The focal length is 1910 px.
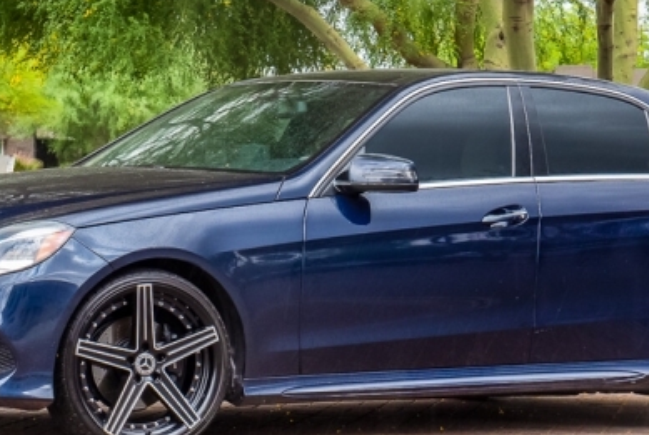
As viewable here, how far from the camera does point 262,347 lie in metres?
8.05

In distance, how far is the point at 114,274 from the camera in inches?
305

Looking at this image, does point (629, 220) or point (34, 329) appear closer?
point (34, 329)

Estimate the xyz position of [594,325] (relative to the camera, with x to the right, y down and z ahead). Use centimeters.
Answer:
(127, 51, 898)

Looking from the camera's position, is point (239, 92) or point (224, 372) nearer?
point (224, 372)

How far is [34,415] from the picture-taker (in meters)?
9.27

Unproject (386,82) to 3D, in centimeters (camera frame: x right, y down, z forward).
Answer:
(29, -63, 892)

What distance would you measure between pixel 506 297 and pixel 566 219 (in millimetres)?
498

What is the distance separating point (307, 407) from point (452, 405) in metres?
0.84

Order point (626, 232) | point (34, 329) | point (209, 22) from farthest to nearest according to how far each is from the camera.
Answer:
point (209, 22)
point (626, 232)
point (34, 329)

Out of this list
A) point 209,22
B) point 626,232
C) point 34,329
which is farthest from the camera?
point 209,22

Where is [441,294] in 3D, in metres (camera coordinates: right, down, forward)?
(0.52, 0.34, 8.53)

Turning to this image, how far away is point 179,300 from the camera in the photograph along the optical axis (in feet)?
25.8

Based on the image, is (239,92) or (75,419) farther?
(239,92)

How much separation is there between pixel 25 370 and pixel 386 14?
11901 millimetres

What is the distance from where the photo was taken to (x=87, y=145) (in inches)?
2357

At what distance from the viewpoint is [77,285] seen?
759 cm

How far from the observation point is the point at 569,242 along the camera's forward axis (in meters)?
8.91

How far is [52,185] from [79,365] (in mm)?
956

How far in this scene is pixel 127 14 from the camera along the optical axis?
65.9 ft

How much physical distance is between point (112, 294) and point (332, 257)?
105 cm

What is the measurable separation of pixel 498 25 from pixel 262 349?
33.7ft

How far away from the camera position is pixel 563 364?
29.3 feet
